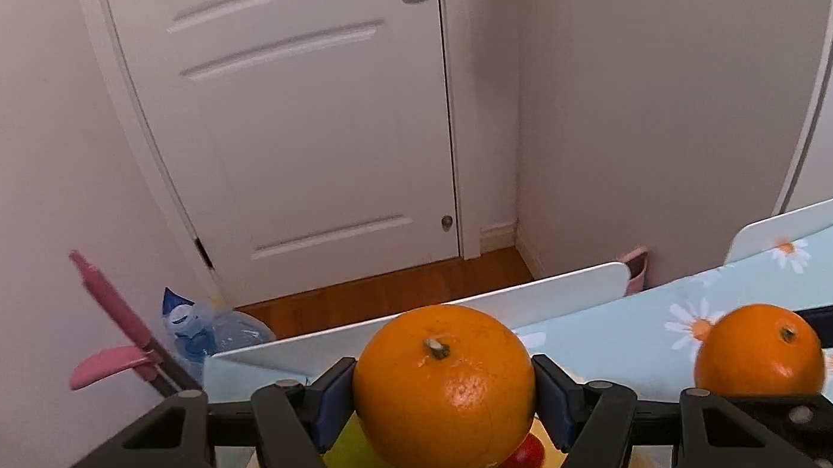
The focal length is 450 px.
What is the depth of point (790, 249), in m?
0.313
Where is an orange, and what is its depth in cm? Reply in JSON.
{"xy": [445, 386], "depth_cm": 11.8}
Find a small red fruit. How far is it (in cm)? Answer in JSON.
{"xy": [525, 461], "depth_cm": 19.4}
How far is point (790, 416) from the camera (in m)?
0.095
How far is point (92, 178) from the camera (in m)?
0.708
